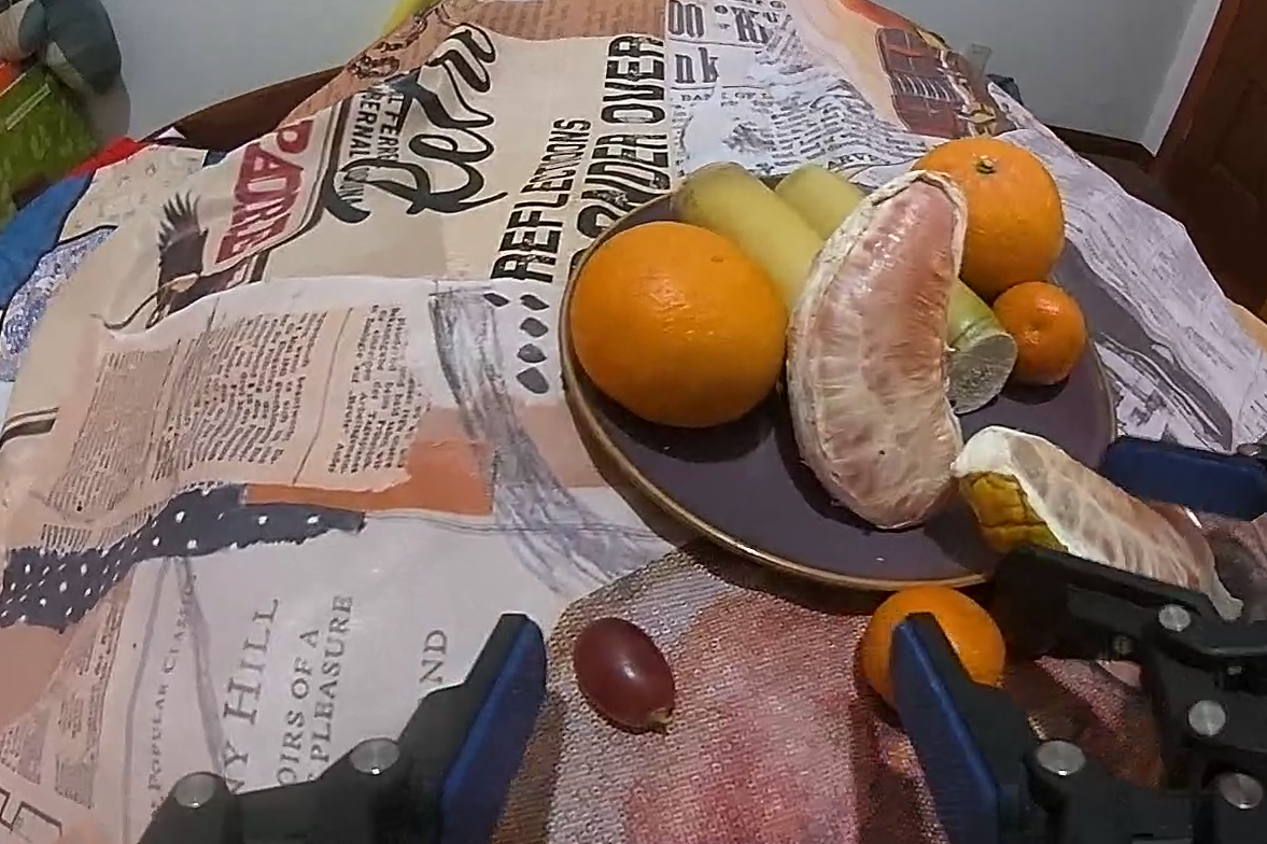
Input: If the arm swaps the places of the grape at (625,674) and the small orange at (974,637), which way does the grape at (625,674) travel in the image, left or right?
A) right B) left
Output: A
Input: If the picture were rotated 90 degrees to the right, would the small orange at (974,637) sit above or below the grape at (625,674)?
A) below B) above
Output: A
